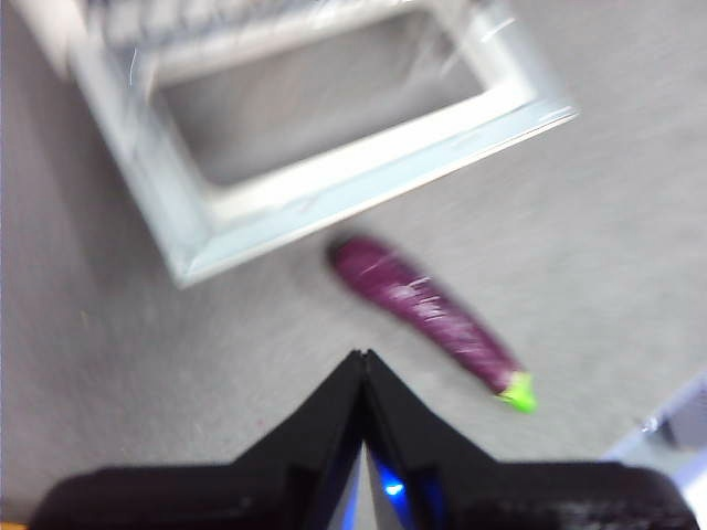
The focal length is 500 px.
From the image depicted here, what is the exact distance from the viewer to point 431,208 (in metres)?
0.373

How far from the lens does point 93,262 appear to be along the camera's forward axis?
0.310 metres

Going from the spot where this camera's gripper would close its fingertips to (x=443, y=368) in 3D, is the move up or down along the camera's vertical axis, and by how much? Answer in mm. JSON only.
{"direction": "down", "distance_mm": 42}

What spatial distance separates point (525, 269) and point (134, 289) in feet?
0.899

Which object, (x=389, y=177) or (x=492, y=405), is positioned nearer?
(x=389, y=177)

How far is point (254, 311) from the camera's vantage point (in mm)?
327

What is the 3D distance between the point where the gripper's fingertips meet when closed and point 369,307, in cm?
22.2

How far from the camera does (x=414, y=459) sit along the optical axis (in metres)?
0.079

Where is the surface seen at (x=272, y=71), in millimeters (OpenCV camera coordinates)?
(-65, -142, 367)

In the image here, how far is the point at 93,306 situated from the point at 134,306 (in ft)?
0.074

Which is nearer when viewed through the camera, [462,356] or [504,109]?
[462,356]

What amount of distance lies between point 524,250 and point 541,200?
4.6 centimetres

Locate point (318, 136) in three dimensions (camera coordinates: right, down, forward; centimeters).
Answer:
(-3.1, -9.4, 36.3)

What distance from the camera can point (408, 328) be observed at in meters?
0.348

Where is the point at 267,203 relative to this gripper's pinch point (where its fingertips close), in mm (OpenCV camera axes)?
(-57, -66, 173)

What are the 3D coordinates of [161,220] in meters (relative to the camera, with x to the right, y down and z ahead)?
(-0.113, -0.026, 0.284)

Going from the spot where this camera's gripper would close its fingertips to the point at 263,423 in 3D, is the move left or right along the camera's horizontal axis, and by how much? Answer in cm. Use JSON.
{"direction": "left", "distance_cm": 6.2}

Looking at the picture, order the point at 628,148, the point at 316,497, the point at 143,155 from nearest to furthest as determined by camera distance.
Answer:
the point at 316,497 → the point at 143,155 → the point at 628,148

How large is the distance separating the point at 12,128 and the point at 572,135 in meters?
0.409

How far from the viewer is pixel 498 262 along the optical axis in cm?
37.7

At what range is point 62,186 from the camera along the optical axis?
1.032ft

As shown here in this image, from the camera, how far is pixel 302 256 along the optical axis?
13.46 inches

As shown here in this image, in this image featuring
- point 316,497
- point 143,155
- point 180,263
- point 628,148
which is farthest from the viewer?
point 628,148

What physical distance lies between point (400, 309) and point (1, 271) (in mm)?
239

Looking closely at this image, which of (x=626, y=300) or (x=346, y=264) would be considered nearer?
(x=346, y=264)

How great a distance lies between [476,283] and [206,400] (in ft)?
0.663

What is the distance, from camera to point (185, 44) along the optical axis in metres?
0.328
